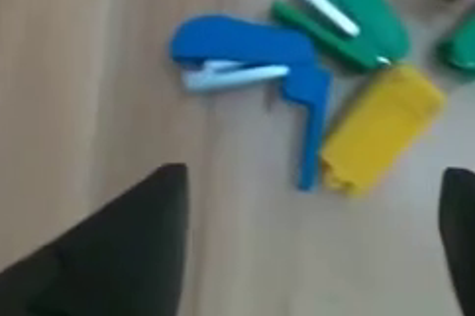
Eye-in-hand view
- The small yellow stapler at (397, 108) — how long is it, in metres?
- 0.040 metres
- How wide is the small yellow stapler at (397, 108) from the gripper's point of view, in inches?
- 0.7 inches
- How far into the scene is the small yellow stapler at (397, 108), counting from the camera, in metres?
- 0.169 metres
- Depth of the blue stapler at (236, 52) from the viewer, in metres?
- 0.174 metres
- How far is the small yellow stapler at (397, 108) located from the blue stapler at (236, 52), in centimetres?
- 4.6 centimetres
